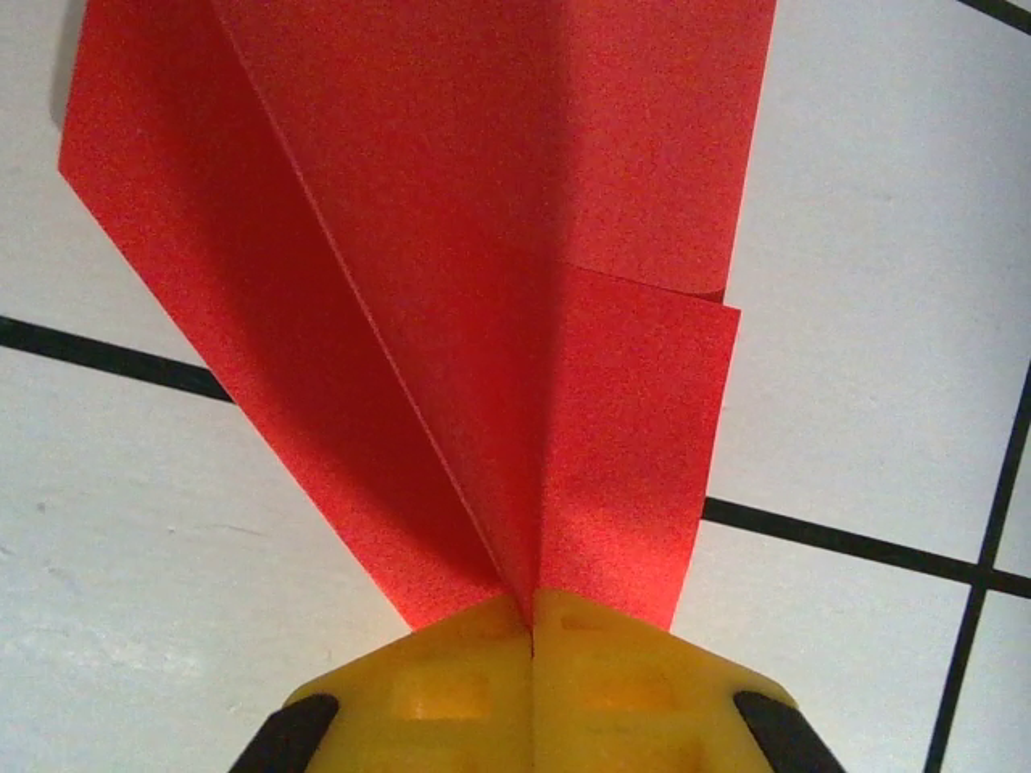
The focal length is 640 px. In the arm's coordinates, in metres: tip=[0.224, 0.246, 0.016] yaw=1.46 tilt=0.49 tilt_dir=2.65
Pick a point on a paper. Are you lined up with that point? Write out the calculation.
Paper: at (366, 197)
Spot straight below the gripper: (521, 614)
Error right in the image: about -0.022 m
Error up in the image: about 0.063 m
Image right, in the arm's axes = (cos(yaw), sin(yaw)) = (cos(1.46), sin(1.46)) = (0.111, 0.994)
Image up, in the arm's axes = (-sin(yaw), cos(yaw)) = (-0.994, 0.111)
Move = error right * image right + error up * image up = -0.022 * (0.111, 0.994) + 0.063 * (-0.994, 0.111) = (-0.065, -0.015) m
New position = tip + move = (0.224, 0.246) + (-0.065, -0.015) = (0.159, 0.231) m
Length of the move = sqrt((-0.065)^2 + (-0.015)^2) = 0.067 m
Lined up (within 0.02 m)? 0.067 >= 0.02, so no
